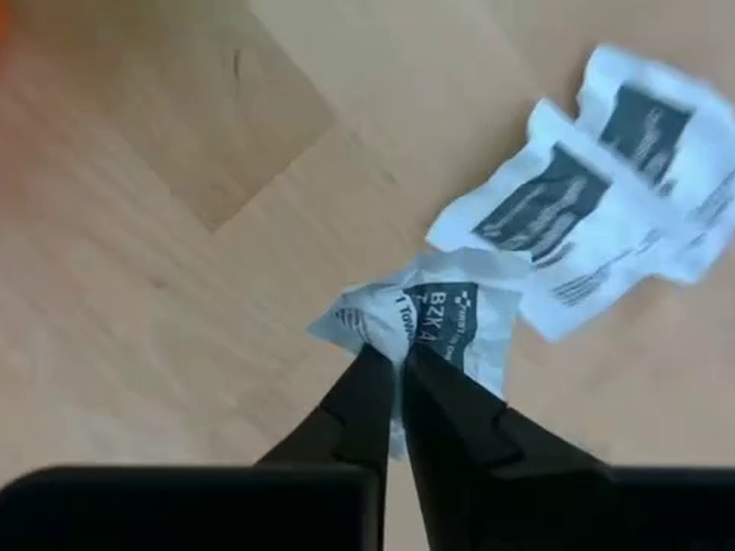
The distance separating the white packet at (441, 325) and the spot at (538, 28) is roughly 8.0 centimeters.
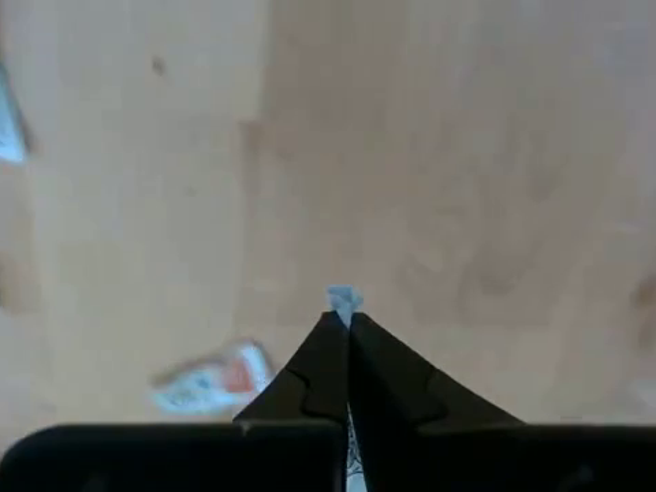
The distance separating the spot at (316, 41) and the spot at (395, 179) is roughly 5.8 centimeters.
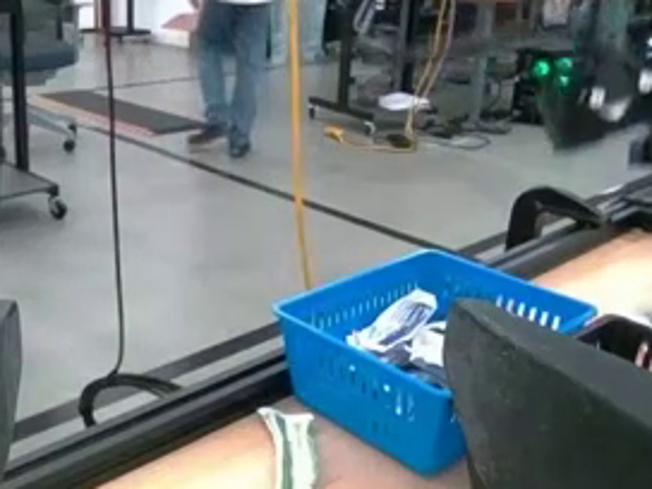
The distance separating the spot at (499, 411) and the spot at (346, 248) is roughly 220.3 centimeters.
